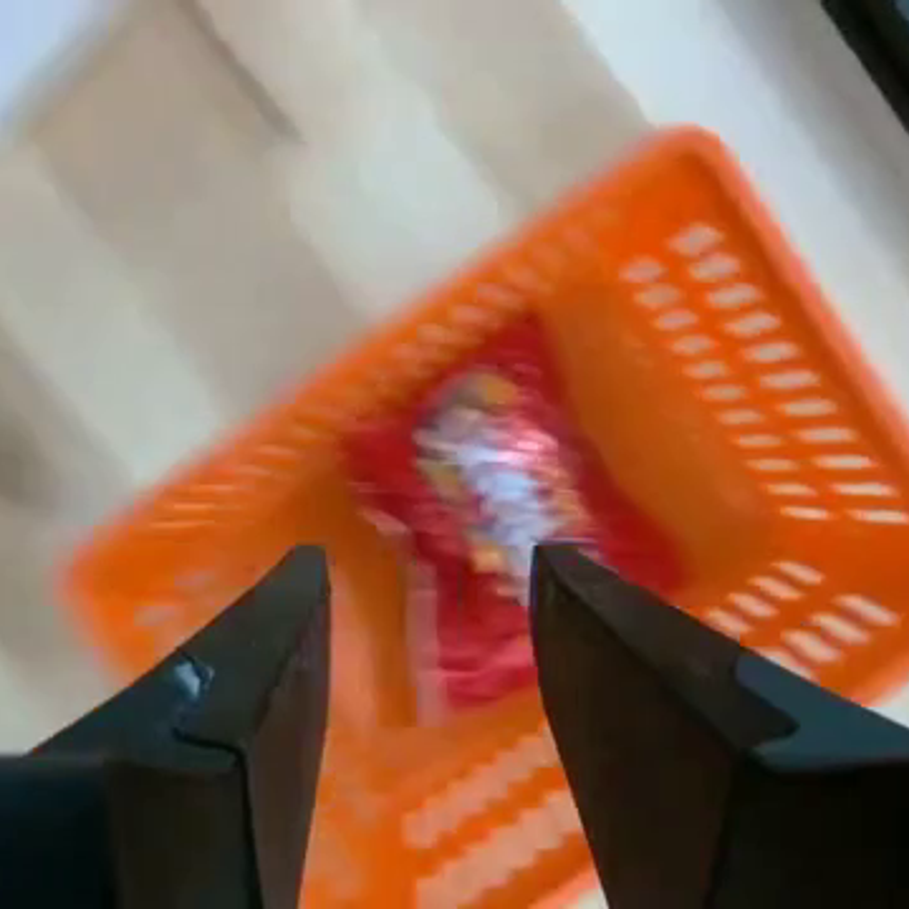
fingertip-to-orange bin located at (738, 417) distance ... 4.6 inches
